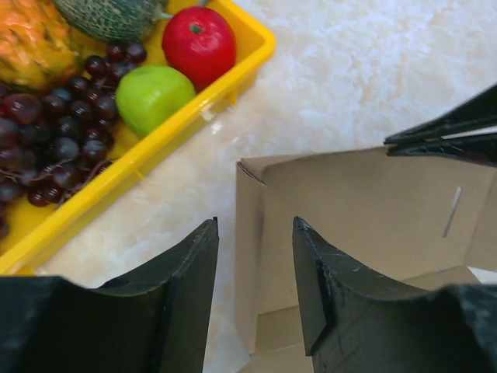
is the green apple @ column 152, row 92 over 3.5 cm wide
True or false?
True
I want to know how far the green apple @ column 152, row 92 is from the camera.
Approx. 26.3 cm
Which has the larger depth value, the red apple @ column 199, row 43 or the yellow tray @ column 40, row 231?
The red apple
